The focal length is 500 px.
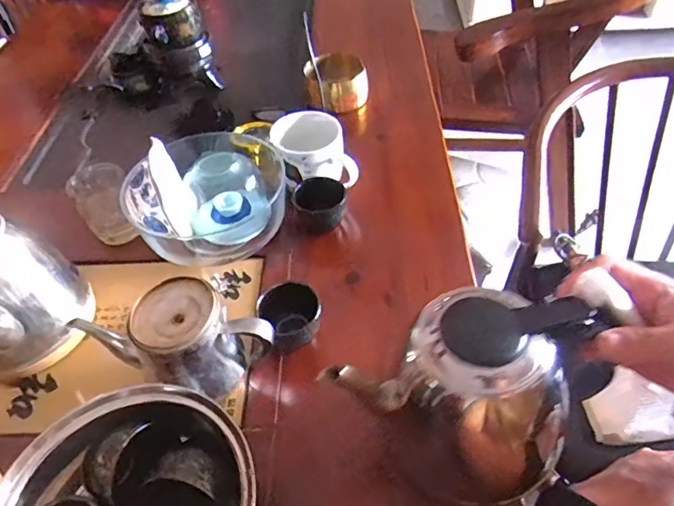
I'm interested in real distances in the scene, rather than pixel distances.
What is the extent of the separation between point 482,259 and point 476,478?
0.746 m

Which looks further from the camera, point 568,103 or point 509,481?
point 568,103

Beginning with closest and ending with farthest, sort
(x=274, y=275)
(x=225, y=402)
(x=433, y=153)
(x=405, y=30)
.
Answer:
(x=225, y=402) < (x=274, y=275) < (x=433, y=153) < (x=405, y=30)

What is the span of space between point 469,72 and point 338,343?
1046mm

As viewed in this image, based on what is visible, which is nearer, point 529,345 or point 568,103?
point 529,345

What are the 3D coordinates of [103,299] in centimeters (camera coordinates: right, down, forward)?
(-25.3, 5.0, 54.7)

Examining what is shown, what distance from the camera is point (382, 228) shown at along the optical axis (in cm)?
57.2

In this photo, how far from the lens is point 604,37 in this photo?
2326 mm

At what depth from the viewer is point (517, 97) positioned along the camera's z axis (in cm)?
119.6

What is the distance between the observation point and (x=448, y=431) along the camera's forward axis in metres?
0.342

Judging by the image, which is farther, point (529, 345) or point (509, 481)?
point (509, 481)

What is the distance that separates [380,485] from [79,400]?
0.341 metres

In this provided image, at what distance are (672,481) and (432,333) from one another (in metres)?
0.220

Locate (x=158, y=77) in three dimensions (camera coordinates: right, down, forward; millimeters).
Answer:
(-290, -287, 819)

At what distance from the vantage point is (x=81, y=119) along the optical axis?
80.2 cm

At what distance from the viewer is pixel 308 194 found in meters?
0.574

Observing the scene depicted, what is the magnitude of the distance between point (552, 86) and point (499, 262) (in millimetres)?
424

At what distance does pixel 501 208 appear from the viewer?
1.119m

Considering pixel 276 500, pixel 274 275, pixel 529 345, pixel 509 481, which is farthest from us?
pixel 274 275

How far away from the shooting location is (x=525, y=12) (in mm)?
1488

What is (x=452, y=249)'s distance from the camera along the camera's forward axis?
547 mm

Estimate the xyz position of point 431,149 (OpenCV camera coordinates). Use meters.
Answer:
(0.131, -0.142, 0.681)

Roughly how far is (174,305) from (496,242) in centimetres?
80.5
